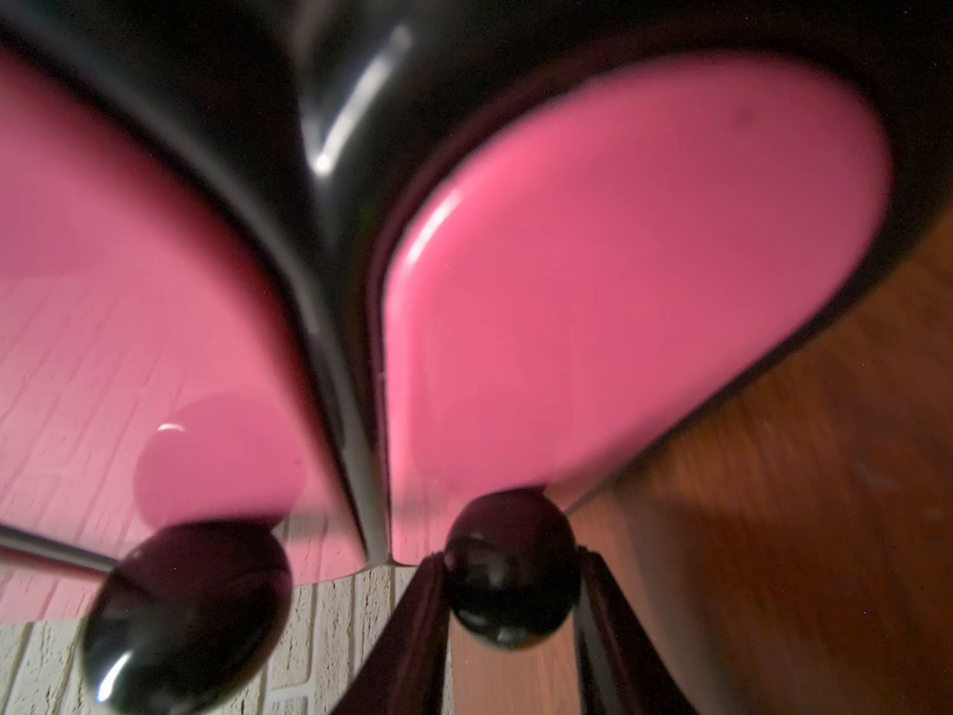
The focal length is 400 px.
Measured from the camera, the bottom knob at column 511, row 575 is 7.7 centimetres away.
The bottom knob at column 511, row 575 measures 2.7 centimetres across.
